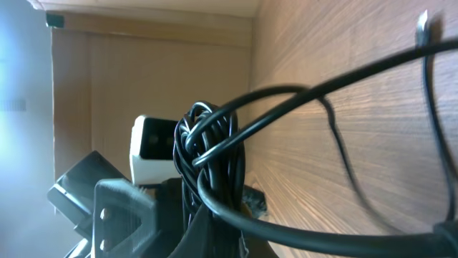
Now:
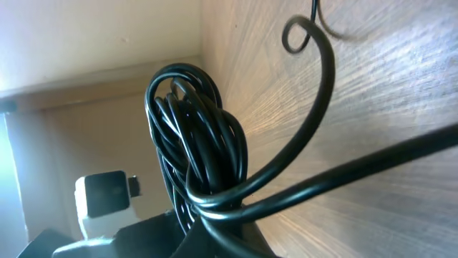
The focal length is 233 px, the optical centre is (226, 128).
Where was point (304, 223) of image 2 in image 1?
[330, 214]
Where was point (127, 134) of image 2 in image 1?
[161, 78]
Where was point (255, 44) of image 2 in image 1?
[338, 26]
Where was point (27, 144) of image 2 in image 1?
[68, 62]
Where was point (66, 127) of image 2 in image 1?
[106, 56]
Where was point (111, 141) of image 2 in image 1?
[146, 81]
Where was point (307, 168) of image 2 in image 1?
[357, 167]
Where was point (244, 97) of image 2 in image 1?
[300, 76]
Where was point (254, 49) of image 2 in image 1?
[334, 31]
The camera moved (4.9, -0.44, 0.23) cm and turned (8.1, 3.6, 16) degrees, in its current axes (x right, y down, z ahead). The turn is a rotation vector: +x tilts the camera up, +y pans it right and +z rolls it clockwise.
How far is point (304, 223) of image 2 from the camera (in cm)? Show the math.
In image 1: (330, 214)
Lens distortion: small
Without the rotation = (330, 214) rotated by (-8.1, -3.6, -16) degrees = (343, 218)
Disparity in x = 343 - 304 = 39 px
Pixels from centre = 343 - 226 = 117 px
Depth = (focal length * move right - pixels from centre * move ahead) / disparity = (233 * 4.9 - 117 * 0.23) / 39 = (1141.7 - 26.91) / 39 = 1114.79 / 39 = 28.6 cm
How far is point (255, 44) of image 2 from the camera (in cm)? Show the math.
In image 1: (338, 26)
Lens distortion: small
Without the rotation = (338, 26) rotated by (-8.1, -3.6, -16) degrees = (290, 42)
Disparity in x = 290 - 255 = 35 px
Pixels from centre = 290 - 226 = 64 px
Depth = (focal length * move right - pixels from centre * move ahead) / disparity = (233 * 4.9 - 64 * 0.23) / 35 = (1141.7 - 14.72) / 35 = 1126.98 / 35 = 32.2 cm
